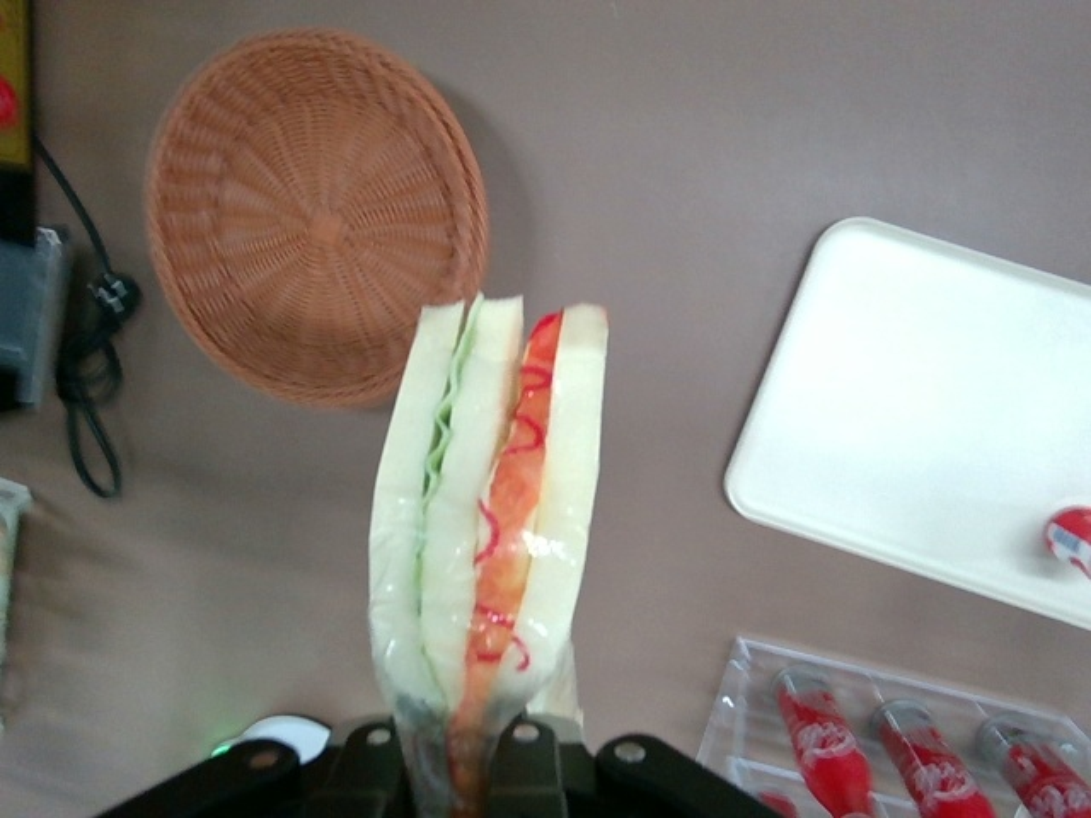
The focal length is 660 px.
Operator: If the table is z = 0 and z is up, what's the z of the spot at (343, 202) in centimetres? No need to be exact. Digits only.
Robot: 2
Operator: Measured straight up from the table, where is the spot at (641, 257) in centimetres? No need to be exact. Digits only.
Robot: 0
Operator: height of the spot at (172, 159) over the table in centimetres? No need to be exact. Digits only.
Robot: 5
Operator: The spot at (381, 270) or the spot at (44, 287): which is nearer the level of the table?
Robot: spot at (381, 270)
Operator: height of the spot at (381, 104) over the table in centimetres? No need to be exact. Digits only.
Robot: 3
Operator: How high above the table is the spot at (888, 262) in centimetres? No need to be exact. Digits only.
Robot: 0
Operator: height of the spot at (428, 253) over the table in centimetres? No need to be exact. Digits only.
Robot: 2
